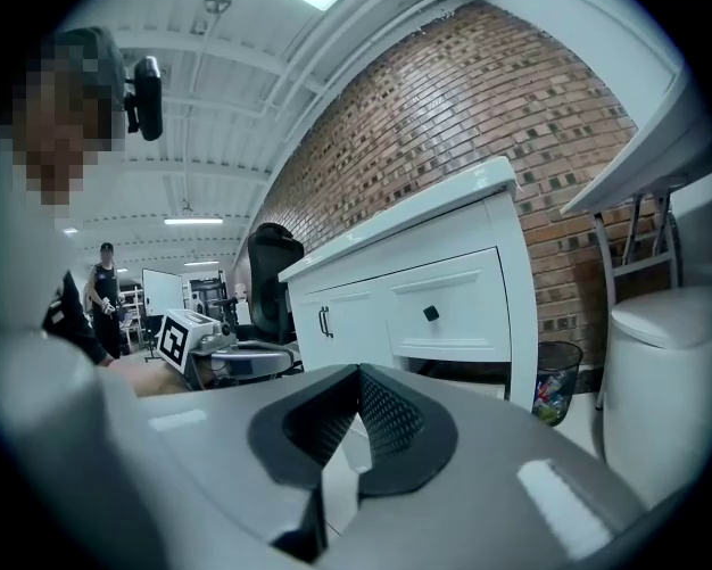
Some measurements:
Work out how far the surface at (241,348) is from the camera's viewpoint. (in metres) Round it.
roughly 0.23 metres
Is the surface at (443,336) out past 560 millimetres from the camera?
no
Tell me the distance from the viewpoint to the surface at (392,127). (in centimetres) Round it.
roughly 78 centimetres
